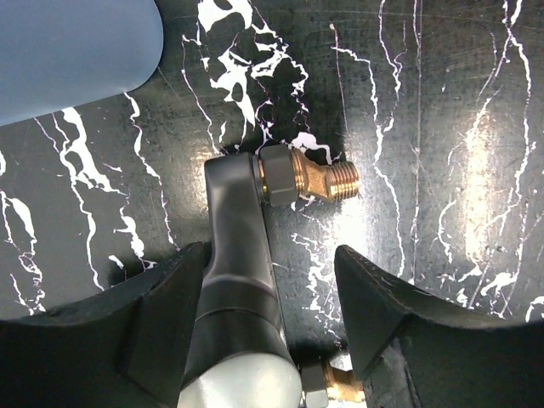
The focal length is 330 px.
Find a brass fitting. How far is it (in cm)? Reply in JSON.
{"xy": [331, 183], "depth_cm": 16.4}
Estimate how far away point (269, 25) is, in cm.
16.7
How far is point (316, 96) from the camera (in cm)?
17.7
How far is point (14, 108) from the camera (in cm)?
9.5
